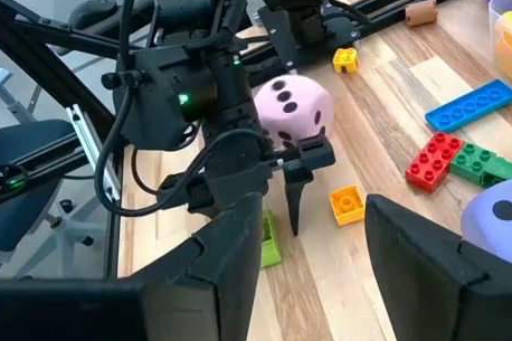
> Which vertical direction in the image should the gripper move in to avoid contact with the green block at (272,254)?
up
> The red block at (428,170) left of the hand?
no
> Should a helper move the blue block at (495,94) left or right, as seen here, to put it in line with the gripper?
left
